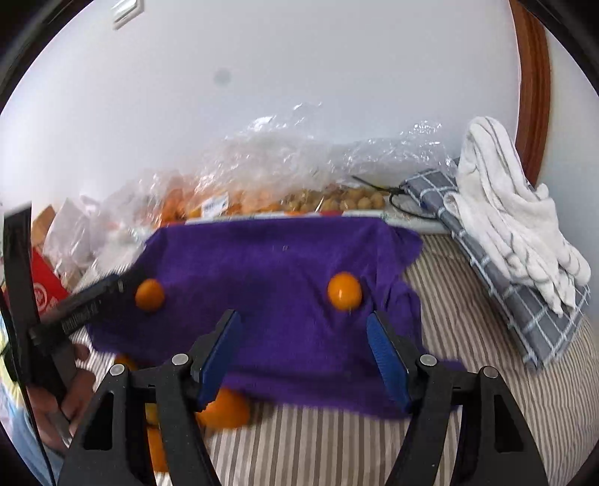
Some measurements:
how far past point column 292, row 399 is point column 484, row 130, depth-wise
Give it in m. 0.058
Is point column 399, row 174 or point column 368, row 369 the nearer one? point column 368, row 369
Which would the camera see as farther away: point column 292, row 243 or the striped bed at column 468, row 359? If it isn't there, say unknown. point column 292, row 243
